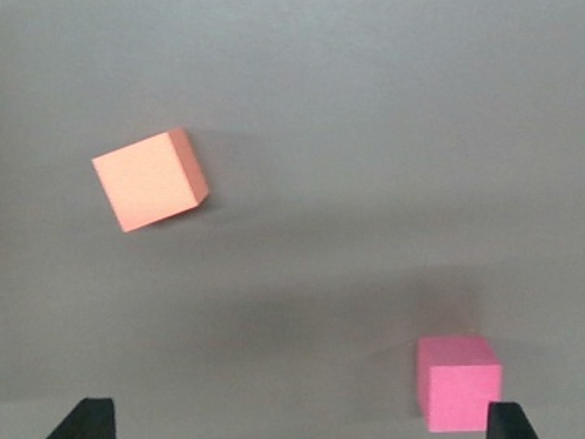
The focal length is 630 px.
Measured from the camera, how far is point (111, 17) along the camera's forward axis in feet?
1.670

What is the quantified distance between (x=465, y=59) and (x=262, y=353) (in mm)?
311

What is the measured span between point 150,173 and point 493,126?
0.929 feet

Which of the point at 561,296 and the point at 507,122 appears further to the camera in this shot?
the point at 561,296

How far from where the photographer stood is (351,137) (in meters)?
0.527

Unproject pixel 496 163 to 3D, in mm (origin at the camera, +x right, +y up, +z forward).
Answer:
(176, 48, 529)

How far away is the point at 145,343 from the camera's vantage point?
573 millimetres

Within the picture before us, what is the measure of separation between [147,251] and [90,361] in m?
0.114

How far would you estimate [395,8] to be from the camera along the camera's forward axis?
0.502m

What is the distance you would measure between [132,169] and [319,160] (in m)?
0.152

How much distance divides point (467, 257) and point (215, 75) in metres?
0.267

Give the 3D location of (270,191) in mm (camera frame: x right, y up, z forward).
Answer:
(-18, 25, 539)

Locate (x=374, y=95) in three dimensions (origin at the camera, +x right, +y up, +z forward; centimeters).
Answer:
(6.9, 10.4, 51.8)

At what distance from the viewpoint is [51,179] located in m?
0.541

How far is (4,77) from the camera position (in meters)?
0.522

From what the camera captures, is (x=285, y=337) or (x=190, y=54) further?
(x=285, y=337)

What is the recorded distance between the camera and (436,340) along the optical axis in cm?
55.9

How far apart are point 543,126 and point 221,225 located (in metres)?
0.289

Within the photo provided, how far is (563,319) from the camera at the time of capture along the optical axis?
560 millimetres

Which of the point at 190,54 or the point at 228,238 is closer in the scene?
the point at 190,54

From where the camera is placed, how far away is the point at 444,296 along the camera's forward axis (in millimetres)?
557
